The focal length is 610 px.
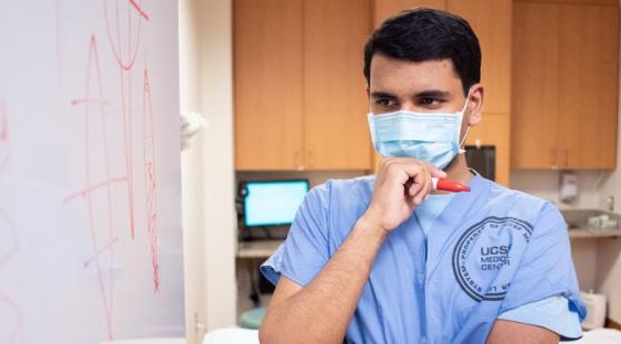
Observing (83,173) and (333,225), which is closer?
(83,173)

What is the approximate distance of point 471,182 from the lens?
1146 millimetres

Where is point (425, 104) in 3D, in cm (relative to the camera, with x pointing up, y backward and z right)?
(13, -113, 22)

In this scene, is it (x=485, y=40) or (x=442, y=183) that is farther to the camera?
(x=485, y=40)

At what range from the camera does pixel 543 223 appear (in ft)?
3.44

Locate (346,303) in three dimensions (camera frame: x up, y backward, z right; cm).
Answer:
(-21, -97, 6)

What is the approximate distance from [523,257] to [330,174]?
11.5 ft

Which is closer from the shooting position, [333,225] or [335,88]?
[333,225]

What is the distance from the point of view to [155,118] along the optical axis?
3.68 feet

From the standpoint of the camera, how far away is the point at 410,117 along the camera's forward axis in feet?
3.66

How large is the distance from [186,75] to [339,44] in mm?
1314

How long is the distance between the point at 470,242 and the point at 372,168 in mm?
3117

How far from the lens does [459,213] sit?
1.10 meters

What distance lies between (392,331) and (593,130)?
3867 mm

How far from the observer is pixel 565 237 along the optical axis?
41.5 inches

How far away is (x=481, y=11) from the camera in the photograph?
403 centimetres

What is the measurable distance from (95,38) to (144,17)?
28 cm

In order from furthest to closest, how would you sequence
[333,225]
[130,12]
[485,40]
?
[485,40], [333,225], [130,12]

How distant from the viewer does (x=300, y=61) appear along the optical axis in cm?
418

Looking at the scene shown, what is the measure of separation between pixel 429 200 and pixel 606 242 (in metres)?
4.02

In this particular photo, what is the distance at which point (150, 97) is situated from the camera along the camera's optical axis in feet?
3.55

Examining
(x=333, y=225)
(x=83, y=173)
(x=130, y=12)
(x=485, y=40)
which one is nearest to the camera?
(x=83, y=173)

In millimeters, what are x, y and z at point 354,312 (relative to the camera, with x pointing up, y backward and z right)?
(-245, -1043, 76)
